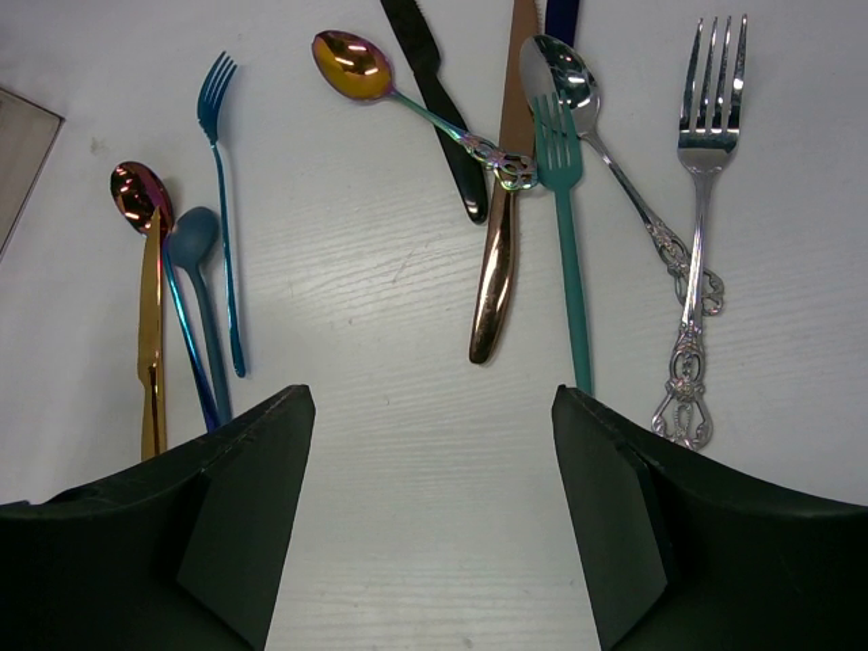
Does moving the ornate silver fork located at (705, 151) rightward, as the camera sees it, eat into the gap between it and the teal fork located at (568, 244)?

no

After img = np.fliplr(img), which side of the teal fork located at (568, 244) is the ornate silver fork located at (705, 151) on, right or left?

left

